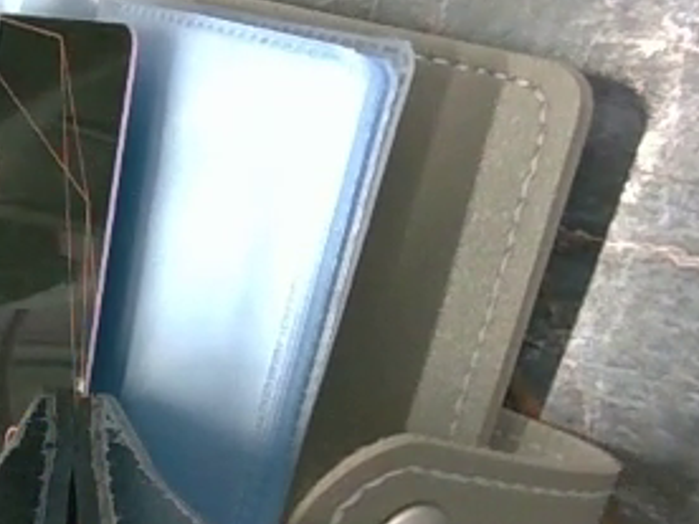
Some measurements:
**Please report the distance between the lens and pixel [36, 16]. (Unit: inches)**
6 in

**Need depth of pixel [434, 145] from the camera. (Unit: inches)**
5 in

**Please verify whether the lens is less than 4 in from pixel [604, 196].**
no

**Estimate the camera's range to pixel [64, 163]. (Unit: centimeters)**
15 cm

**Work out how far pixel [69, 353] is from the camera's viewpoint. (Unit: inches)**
6 in

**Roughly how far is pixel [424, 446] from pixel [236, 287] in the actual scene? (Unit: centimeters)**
3 cm

